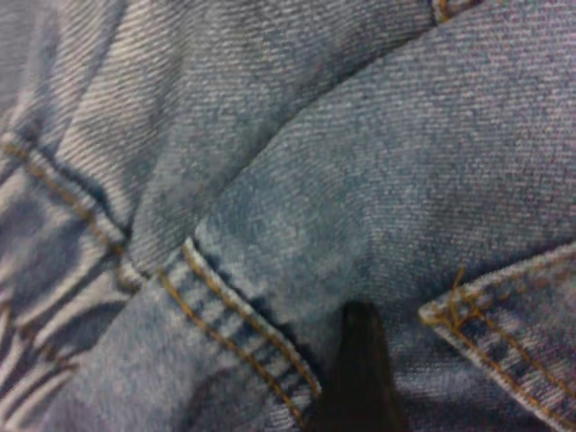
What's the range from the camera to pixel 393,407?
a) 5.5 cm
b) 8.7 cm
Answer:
b
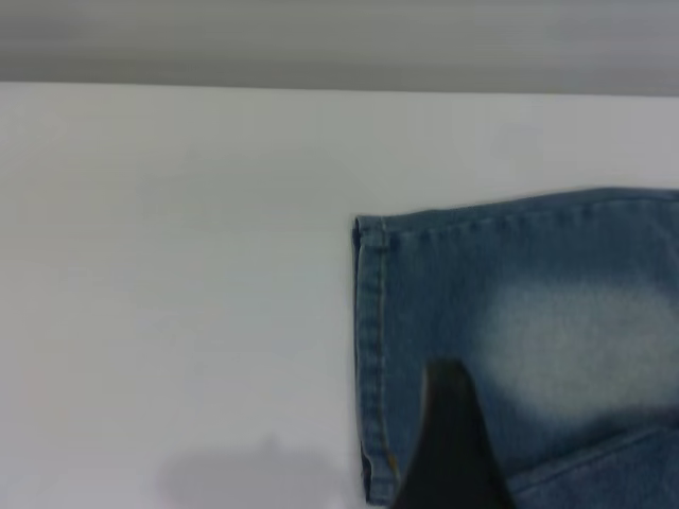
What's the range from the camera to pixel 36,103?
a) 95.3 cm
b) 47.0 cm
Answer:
b
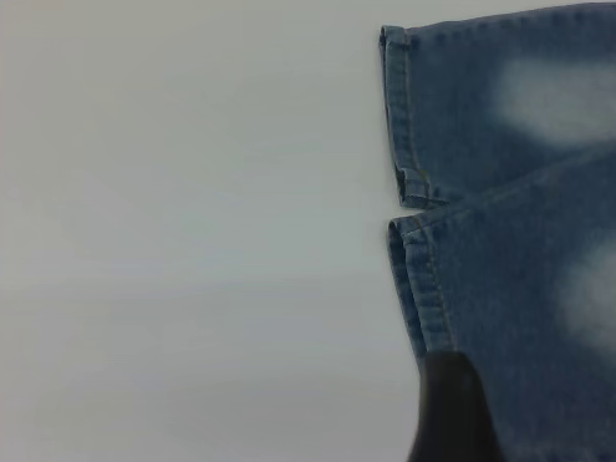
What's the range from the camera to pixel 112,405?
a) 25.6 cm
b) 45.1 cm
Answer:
b
